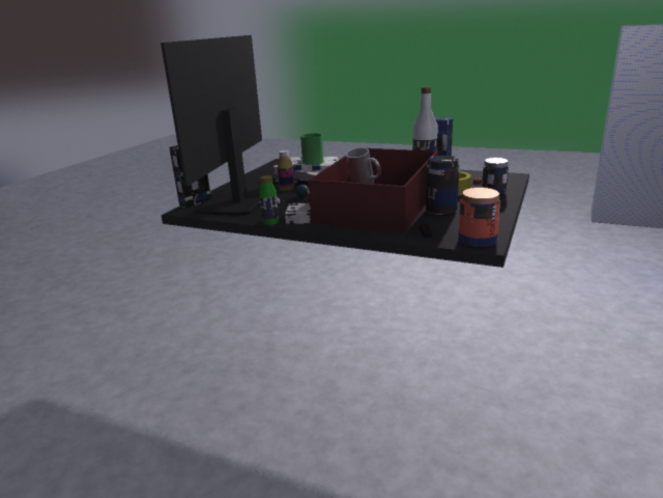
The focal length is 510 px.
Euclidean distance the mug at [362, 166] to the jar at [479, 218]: 43 cm
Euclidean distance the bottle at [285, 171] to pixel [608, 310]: 177 cm
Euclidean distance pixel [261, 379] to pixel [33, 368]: 103 cm
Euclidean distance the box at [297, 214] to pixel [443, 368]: 109 cm
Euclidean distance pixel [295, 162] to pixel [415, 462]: 107 cm
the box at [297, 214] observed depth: 138 cm
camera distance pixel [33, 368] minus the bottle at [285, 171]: 61 cm
